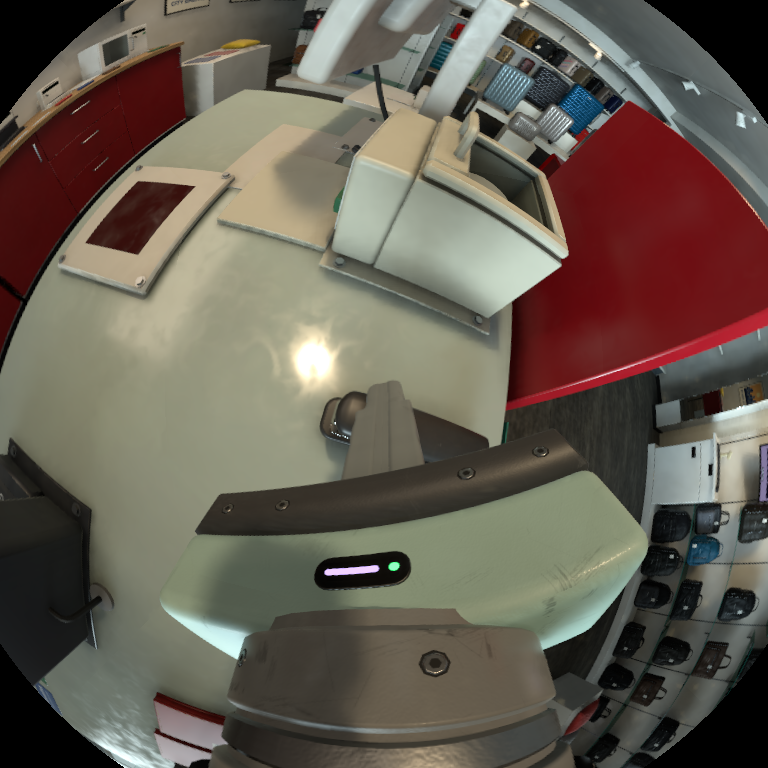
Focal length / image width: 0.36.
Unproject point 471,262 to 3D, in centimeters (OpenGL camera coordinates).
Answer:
(8.3, 11.6, -24.0)

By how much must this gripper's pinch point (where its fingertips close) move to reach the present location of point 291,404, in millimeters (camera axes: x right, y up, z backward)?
(-82, -8, -46)

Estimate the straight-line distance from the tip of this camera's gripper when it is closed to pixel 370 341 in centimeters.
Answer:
9.8

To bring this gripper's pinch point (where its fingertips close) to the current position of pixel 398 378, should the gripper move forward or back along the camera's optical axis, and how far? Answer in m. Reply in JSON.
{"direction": "forward", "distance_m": 0.082}

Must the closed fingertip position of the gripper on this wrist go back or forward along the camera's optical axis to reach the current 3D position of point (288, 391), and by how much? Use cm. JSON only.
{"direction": "forward", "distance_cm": 4.8}

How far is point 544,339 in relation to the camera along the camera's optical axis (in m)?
0.289

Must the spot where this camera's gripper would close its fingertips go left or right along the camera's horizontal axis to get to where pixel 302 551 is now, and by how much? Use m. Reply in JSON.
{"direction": "left", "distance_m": 0.020}

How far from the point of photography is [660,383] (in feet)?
7.621

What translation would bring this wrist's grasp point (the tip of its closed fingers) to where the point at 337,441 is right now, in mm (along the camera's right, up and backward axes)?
(-42, -39, -44)

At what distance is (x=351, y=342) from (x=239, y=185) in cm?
26.7

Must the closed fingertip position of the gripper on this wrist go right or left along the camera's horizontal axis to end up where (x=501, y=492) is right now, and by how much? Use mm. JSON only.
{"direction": "right", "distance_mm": 24}

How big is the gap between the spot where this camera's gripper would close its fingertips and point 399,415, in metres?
0.057

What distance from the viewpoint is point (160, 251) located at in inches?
8.16

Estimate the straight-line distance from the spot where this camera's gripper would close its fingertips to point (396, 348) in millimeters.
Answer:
100

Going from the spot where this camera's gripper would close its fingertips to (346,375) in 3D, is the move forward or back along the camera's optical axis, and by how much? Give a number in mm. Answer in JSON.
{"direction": "forward", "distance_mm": 67}

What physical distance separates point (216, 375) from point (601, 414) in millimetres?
2445

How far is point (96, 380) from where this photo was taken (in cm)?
17.1

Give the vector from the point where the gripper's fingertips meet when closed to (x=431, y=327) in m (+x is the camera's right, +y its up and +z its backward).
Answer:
(0.048, 0.071, -0.108)

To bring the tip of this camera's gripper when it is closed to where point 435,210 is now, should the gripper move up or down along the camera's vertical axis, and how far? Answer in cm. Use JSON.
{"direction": "up", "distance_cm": 15.1}

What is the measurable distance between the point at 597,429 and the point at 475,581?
234.8 cm
